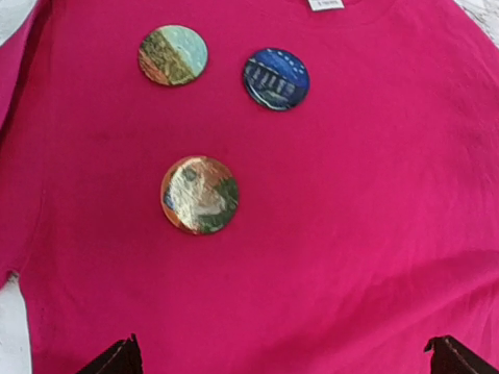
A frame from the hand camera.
If you cut the picture in two and binned the half with the green-teal brooch located at (172, 54), which half, right or left, did you bin?
A: right
B: left
Answer: B
From the camera's view, to catch the dark blue brooch located at (275, 78) before it topples sideways into the orange-green brooch located at (199, 194), put the support on its right or left side?
A: right
B: left
Answer: B
As the camera sees it, are both 'the gripper isn't left of the green-teal brooch located at (172, 54)' and 'the green-teal brooch located at (172, 54) isn't right of the gripper' true?
A: yes
B: no
Answer: A
From the camera's view, which of left or right makes the statement 'the orange-green brooch located at (199, 194) lies to the ___ of the dark blue brooch located at (275, 78)' true?
A: left
B: right
Answer: A
